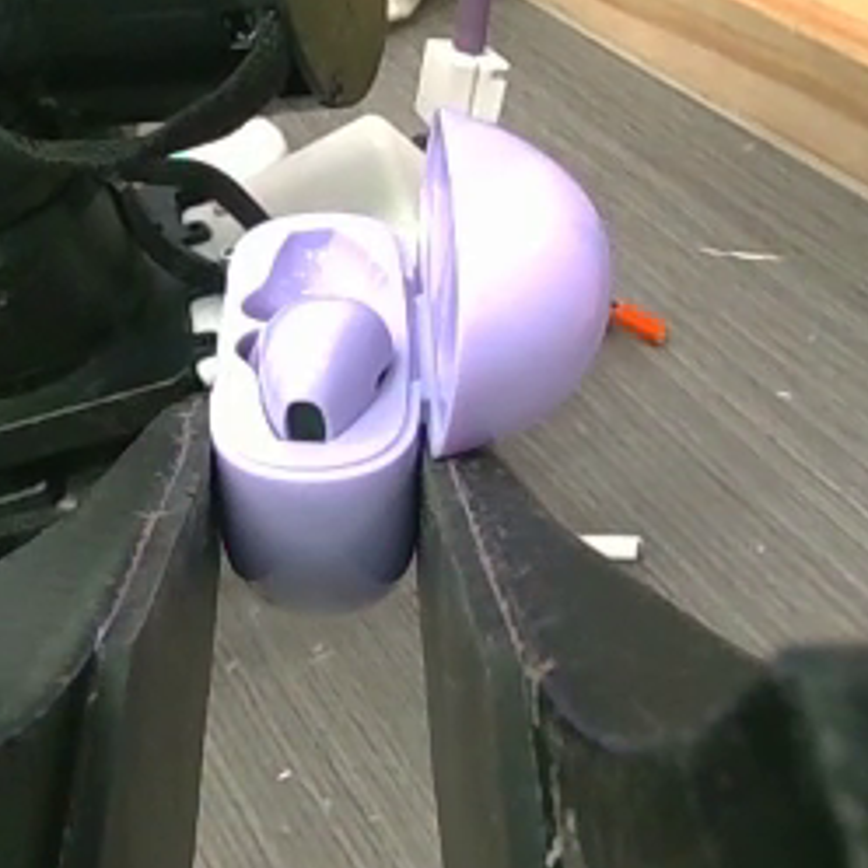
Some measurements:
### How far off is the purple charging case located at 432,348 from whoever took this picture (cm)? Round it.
13 centimeters

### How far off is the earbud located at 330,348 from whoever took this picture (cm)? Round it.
13 centimeters

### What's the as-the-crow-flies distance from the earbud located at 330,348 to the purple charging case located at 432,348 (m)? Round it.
0.01 meters

